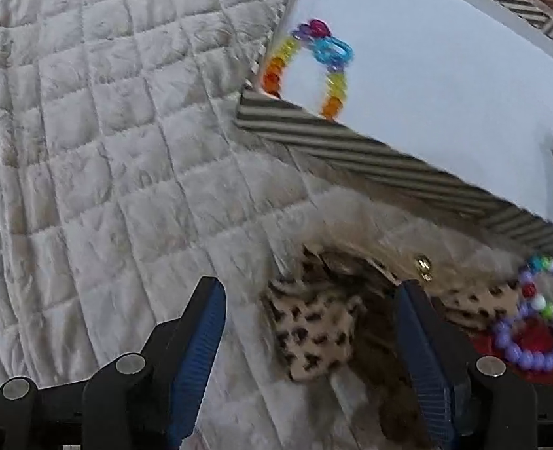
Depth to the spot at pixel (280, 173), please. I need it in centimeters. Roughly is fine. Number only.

20

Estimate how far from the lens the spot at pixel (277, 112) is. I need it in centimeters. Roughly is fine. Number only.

18

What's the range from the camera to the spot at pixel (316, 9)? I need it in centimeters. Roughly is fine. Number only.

24

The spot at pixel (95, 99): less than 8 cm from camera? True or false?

false

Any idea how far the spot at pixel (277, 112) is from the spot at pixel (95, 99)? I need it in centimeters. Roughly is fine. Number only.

10

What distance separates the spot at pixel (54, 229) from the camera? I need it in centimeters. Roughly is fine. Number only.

17

